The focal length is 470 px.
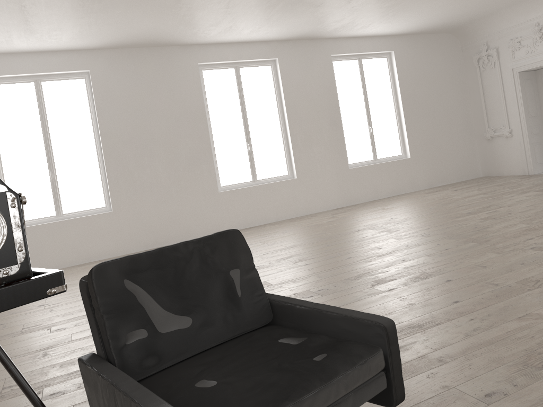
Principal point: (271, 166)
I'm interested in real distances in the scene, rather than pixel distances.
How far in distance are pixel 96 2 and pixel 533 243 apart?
6.19 m

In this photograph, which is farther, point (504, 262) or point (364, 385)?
point (504, 262)

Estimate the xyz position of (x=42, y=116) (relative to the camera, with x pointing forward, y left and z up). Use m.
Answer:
(8.36, 4.09, 0.89)

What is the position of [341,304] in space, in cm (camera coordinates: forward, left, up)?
(392, -58, -116)

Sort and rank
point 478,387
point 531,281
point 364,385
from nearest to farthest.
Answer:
point 364,385, point 478,387, point 531,281

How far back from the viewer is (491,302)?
345cm

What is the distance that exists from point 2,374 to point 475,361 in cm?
336

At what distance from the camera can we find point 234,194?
9.55 meters

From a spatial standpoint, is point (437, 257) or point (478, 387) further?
point (437, 257)

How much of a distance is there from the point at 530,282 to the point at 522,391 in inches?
68.2

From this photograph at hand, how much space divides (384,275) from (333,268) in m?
0.70

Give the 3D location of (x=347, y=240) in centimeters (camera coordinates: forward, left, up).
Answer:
(664, -108, -105)

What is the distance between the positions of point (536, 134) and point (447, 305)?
918cm

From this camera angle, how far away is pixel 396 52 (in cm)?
1139

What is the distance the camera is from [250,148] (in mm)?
9842

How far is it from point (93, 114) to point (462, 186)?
26.8 feet

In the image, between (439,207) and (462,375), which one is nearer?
(462,375)

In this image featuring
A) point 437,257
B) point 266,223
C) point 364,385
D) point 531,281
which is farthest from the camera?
point 266,223

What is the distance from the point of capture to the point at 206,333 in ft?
6.90

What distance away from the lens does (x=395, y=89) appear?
11.5 meters

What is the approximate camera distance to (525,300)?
3381mm

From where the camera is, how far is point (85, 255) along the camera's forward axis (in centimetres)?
839

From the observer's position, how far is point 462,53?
12.3 metres
